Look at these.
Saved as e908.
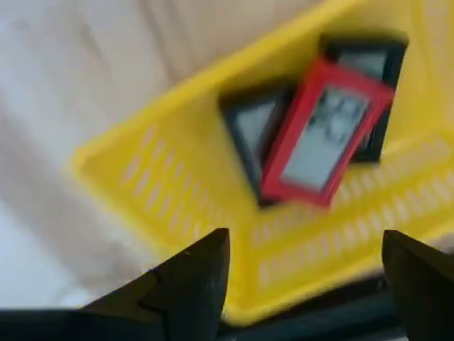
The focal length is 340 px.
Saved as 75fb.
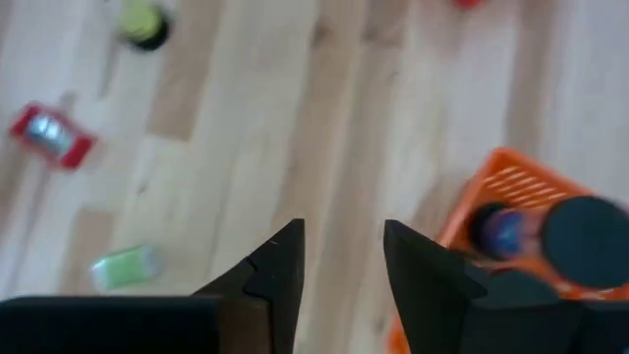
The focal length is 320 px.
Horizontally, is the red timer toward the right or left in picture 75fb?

Left

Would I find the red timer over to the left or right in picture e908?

Right

